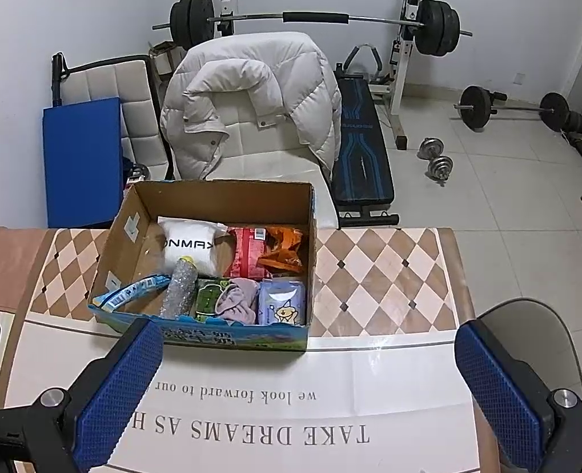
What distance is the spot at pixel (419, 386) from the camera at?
47.7 cm
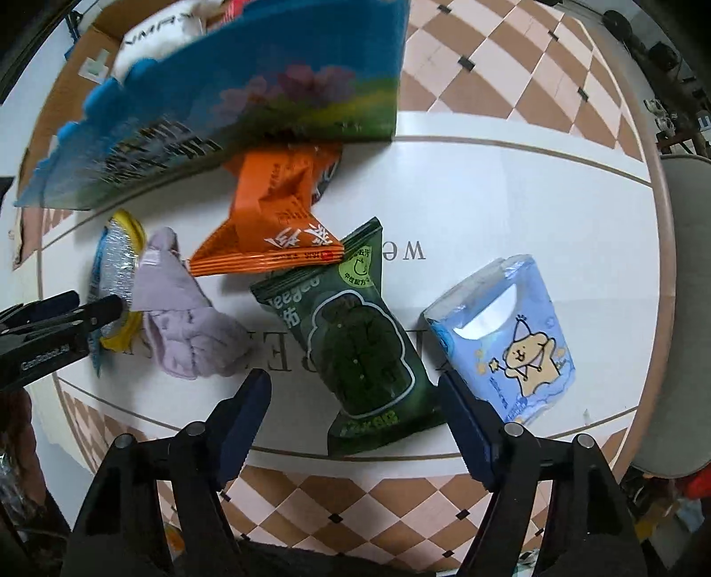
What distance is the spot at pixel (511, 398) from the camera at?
13.6 cm
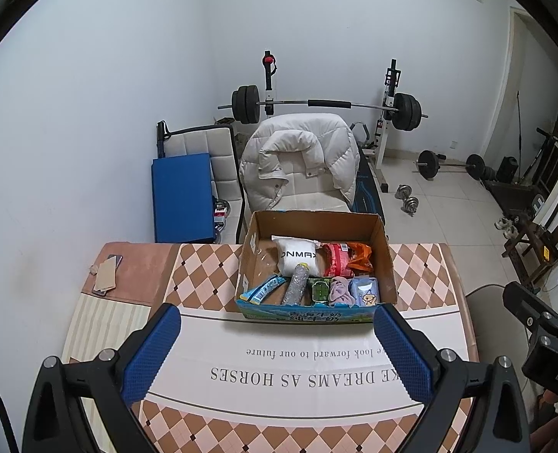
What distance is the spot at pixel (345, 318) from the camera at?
47.2 cm
